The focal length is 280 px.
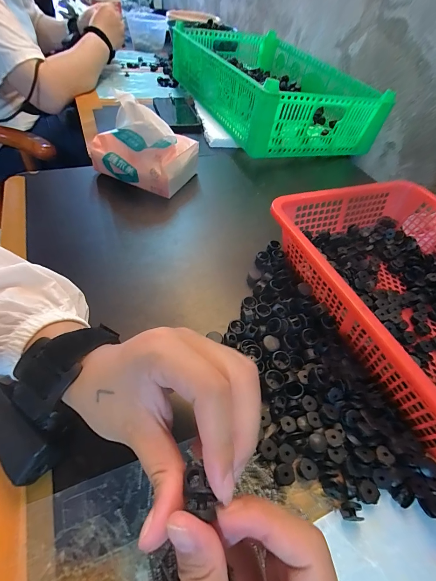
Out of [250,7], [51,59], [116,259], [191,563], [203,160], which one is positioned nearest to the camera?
[191,563]

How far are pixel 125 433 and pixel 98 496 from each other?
0.274ft

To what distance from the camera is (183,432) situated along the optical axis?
168 mm

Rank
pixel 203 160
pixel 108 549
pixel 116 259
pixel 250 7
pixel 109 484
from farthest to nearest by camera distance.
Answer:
pixel 250 7, pixel 203 160, pixel 116 259, pixel 109 484, pixel 108 549

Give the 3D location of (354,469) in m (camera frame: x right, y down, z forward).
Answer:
(0.100, 0.132, 0.207)

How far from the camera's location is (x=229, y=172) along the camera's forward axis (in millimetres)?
491

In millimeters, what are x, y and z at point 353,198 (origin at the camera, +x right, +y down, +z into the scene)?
(168, -114, 349)

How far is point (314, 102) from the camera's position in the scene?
1.528 feet

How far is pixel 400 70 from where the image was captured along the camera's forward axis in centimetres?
54.6

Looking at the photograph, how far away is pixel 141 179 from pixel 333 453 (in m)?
0.396

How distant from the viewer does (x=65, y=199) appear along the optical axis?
40.1 centimetres

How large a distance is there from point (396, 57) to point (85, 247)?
68.1 centimetres

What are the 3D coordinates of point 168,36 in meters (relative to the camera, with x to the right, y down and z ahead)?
(-0.182, -0.938, 1.038)

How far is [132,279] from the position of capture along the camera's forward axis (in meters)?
0.318

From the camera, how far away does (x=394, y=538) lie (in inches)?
7.50

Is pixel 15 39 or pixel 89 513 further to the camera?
pixel 15 39

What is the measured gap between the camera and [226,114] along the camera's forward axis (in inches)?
22.20

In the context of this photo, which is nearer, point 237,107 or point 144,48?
point 237,107

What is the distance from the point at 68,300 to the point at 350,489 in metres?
0.260

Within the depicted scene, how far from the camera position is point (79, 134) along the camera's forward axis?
75.4 cm

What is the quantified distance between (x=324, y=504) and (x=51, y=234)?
0.401 meters

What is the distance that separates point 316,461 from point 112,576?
0.147 meters

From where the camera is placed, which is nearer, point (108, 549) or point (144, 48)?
point (108, 549)
